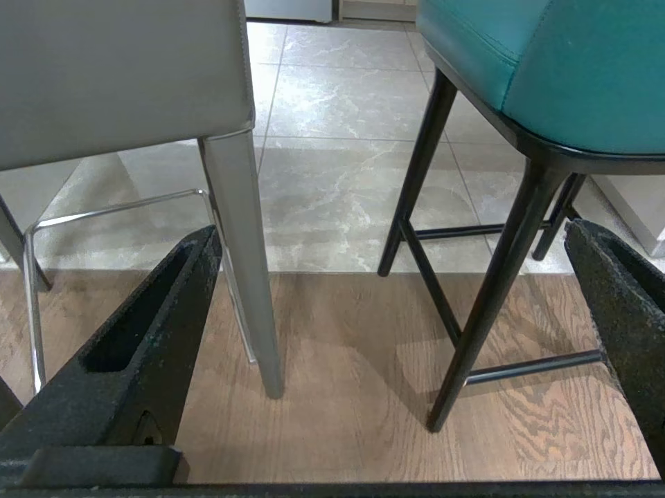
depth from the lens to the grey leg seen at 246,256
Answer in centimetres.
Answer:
53.3 cm
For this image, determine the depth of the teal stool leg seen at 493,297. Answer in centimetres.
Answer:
53.9 cm
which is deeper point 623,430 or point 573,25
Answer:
point 623,430
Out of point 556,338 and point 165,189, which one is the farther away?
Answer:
point 165,189
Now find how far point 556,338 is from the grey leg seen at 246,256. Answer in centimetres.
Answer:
66.7 cm
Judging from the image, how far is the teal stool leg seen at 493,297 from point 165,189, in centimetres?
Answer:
92.8 cm
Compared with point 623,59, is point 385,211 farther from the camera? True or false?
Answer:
true
